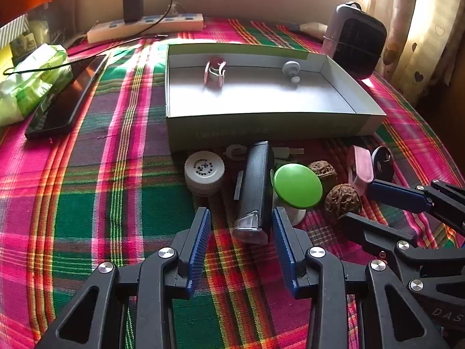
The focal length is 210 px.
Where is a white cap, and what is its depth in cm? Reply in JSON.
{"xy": [204, 167], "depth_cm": 13.6}
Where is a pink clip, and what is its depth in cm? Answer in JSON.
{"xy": [359, 158], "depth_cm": 16.5}
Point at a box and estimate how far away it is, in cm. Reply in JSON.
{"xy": [258, 104], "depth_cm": 22.0}
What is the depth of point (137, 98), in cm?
20.0
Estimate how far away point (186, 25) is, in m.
0.346
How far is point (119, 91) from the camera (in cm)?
20.4
